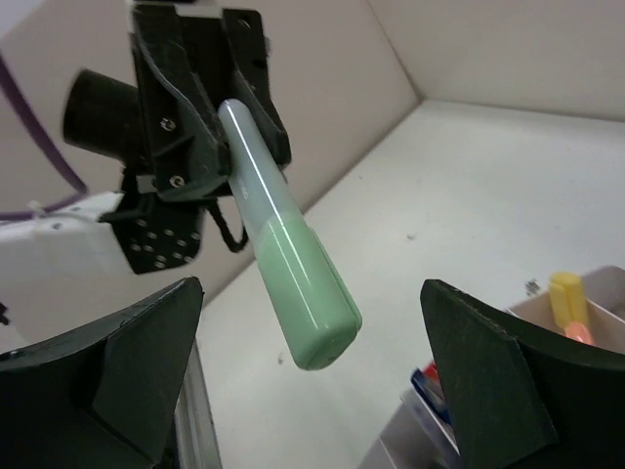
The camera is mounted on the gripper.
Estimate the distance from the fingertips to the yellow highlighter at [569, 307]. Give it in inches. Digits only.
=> 9.9
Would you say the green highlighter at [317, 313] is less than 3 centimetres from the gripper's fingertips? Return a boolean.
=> false
